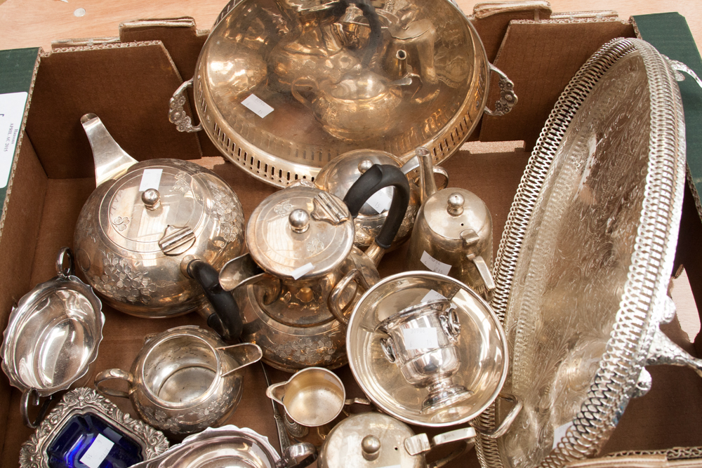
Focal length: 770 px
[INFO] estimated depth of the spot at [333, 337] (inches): 27.9
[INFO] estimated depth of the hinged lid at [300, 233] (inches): 24.2
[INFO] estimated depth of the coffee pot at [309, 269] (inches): 23.9
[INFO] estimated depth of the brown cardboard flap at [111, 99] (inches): 33.2
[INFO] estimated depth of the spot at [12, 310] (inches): 30.8
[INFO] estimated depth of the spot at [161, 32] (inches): 31.3
